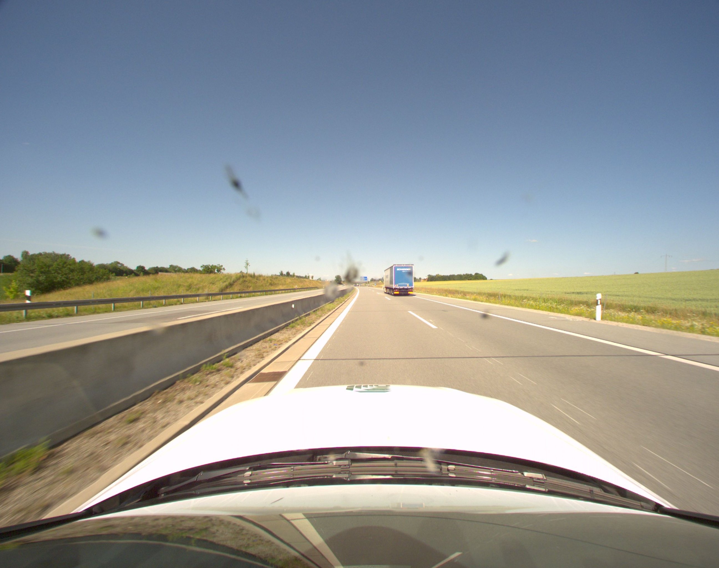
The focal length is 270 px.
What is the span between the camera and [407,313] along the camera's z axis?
45.9ft

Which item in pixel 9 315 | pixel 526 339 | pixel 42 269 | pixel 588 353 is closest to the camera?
pixel 588 353

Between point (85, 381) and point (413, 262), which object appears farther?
point (413, 262)

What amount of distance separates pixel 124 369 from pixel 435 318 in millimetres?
10320

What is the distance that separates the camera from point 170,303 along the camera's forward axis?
20.8 metres

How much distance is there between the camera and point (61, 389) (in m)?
2.72

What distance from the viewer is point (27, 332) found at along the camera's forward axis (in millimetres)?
8744

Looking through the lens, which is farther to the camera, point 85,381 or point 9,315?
point 9,315

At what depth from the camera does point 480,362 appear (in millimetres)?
5165

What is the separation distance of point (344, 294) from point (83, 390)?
32.3 m

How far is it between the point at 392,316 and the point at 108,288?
4236cm

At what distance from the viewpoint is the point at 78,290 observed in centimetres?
4115

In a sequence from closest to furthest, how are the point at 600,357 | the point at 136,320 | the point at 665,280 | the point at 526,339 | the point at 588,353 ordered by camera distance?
1. the point at 600,357
2. the point at 588,353
3. the point at 526,339
4. the point at 136,320
5. the point at 665,280

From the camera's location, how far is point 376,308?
1691 centimetres

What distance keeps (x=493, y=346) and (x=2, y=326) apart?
17.4 meters

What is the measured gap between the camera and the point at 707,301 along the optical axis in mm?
26577

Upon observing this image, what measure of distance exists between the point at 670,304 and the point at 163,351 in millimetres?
37611

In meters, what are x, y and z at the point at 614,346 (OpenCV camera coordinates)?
(5.76, 1.46, 6.19)

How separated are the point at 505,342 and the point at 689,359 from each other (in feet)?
10.4

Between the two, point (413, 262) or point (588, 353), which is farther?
point (413, 262)

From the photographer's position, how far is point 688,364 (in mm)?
4813

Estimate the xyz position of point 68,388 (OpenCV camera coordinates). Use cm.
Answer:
(-307, 108, 279)

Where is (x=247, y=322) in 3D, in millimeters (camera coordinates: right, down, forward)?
(-3015, 1031, 6953)
